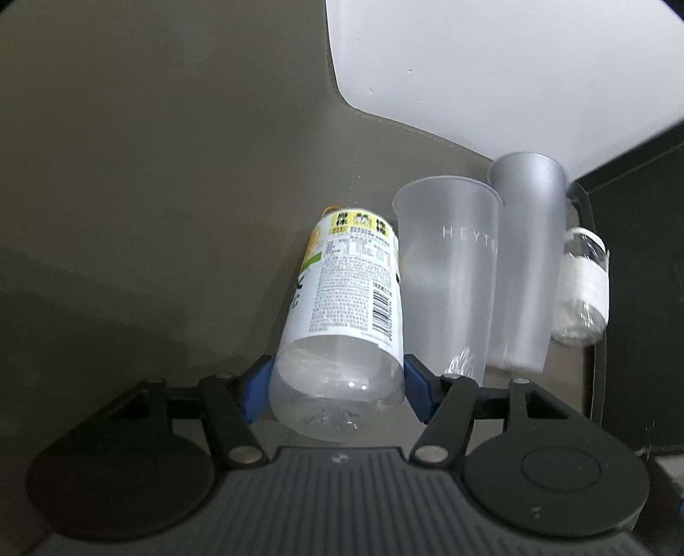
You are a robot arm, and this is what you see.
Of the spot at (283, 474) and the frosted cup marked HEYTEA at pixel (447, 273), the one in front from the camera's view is the spot at (283, 474).
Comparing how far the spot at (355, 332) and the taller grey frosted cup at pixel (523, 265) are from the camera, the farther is the taller grey frosted cup at pixel (523, 265).
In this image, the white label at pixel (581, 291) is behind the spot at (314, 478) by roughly 182 millimeters.
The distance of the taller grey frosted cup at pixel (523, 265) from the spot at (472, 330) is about 81 millimeters.
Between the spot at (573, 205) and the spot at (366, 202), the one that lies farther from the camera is the spot at (573, 205).
